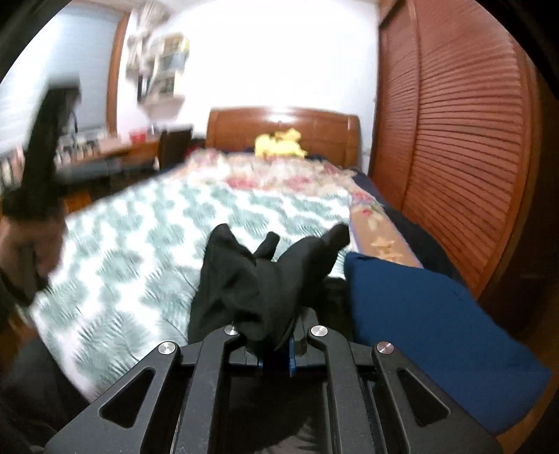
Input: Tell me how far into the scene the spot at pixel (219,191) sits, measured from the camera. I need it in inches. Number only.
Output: 39.8
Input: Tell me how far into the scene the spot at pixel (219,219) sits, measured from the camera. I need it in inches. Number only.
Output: 29.1
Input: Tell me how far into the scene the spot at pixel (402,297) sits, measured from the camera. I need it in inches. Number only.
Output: 9.6
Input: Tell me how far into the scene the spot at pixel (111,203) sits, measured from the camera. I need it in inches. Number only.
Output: 33.1
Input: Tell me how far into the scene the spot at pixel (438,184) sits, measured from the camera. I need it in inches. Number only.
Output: 24.0
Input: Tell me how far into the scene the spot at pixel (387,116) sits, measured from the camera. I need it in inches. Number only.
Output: 47.7
